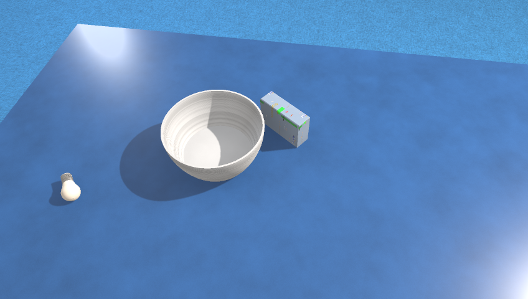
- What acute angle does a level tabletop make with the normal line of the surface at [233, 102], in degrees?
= 11
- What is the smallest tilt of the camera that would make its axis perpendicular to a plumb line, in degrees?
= 53
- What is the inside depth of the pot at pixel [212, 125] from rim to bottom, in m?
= 0.047
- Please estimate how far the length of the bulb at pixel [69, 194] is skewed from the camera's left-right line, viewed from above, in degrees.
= 61
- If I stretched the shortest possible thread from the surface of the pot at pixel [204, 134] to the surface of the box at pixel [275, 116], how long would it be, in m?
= 0.016
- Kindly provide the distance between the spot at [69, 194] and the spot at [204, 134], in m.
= 0.167
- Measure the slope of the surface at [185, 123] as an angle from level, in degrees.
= 69
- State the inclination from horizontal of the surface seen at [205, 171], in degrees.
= 85
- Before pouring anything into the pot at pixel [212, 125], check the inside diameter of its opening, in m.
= 0.112
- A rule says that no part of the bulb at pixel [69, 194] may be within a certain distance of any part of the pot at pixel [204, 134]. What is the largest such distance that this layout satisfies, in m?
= 0.106
